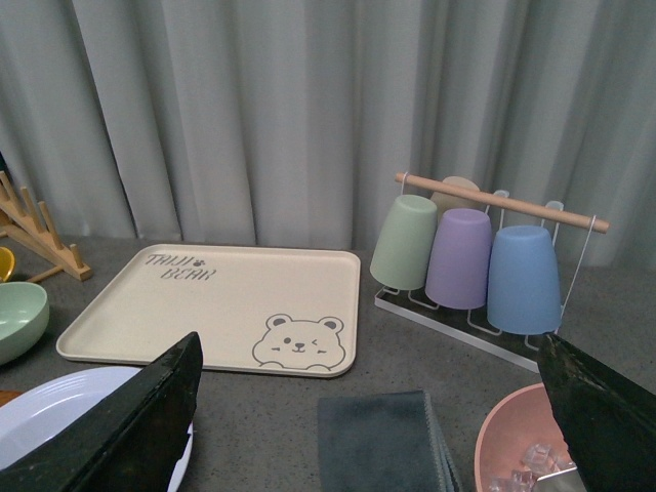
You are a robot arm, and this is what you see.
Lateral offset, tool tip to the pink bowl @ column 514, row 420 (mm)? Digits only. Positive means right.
+147

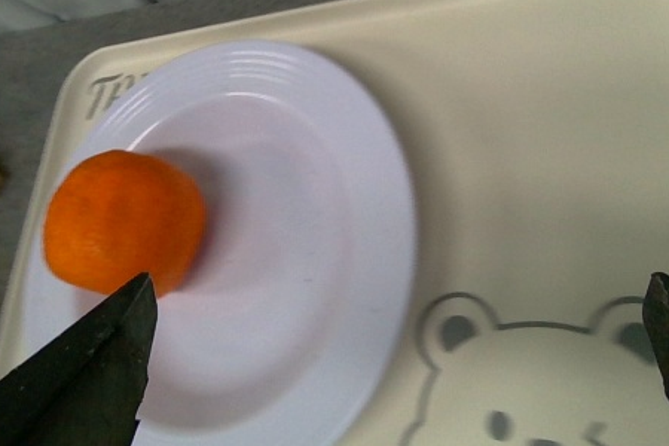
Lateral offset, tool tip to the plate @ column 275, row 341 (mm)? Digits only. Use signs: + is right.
-38

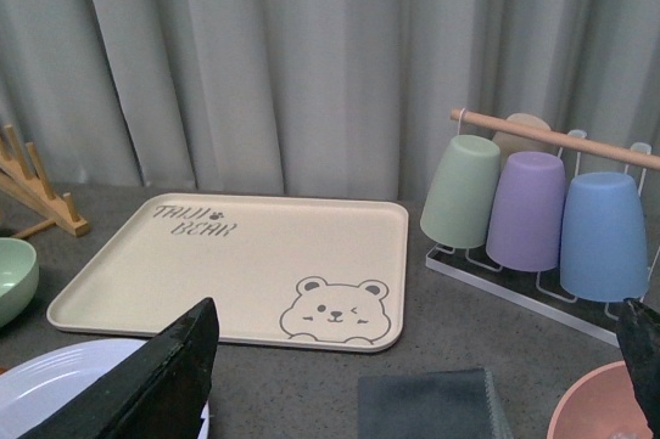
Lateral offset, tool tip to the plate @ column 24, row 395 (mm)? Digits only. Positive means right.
-297

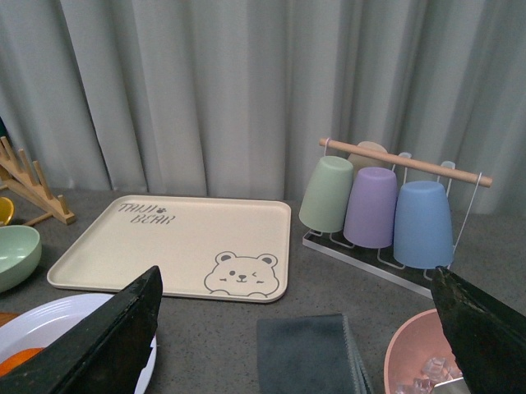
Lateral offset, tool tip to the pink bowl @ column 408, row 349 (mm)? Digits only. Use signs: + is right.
+140

